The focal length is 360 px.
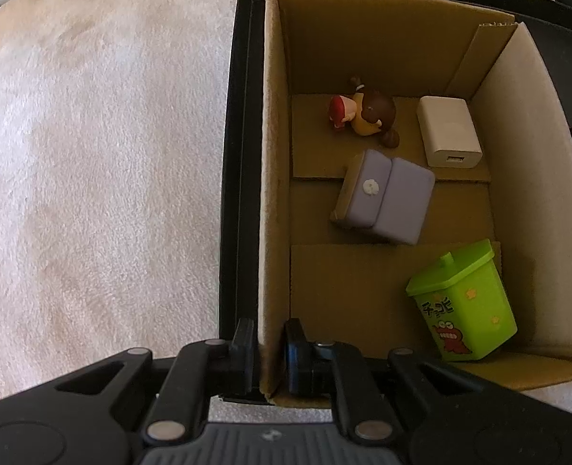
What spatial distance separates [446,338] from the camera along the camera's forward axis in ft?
0.553

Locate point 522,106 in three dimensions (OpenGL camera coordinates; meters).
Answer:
(0.142, 0.076, -0.167)

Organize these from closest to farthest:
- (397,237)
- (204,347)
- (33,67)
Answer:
(204,347) → (397,237) → (33,67)

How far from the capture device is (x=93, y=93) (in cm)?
26.7

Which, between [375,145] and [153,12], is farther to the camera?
[153,12]

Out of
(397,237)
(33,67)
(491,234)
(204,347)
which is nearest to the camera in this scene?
(204,347)

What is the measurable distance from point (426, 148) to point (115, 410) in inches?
8.79

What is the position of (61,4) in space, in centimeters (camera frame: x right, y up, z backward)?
(-28.0, 29.5, -31.2)

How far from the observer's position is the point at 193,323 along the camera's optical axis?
0.210 metres

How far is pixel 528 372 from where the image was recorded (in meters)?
0.127

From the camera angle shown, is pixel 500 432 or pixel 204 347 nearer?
pixel 500 432

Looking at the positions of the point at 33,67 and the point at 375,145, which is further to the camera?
the point at 33,67

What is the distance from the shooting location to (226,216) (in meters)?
0.214

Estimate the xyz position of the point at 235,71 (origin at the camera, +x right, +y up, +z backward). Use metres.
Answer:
(-0.036, 0.119, -0.240)

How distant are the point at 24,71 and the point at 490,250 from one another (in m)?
0.457

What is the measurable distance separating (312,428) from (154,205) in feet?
0.673

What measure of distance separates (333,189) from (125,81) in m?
0.205

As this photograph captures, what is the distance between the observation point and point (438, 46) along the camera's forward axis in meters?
0.186

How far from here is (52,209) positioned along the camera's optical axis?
236 mm

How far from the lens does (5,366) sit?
0.200 metres

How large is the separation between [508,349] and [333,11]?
228 millimetres

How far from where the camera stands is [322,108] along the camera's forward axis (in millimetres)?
237

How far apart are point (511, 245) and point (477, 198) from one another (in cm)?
4.2
